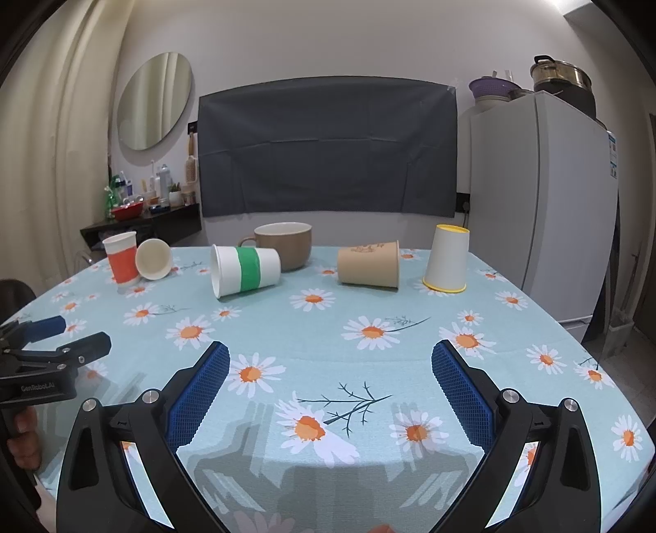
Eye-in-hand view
Pushing the brown paper cup near (372,263) to the fridge near (520,150) moves it, in depth from the camera, farther
In this photo, the way the fridge near (520,150) must go, left or right, to reach the brown paper cup near (372,263) is left.
If the robot picked up the brown paper cup near (372,263), it would carry it to the plain white cup near (153,260) by moving it to the left in the frame.
the on-screen vertical direction for getting the plain white cup near (153,260) to the fridge near (520,150) is up
the on-screen vertical direction for getting the brown paper cup near (372,263) to the fridge near (520,150) is up
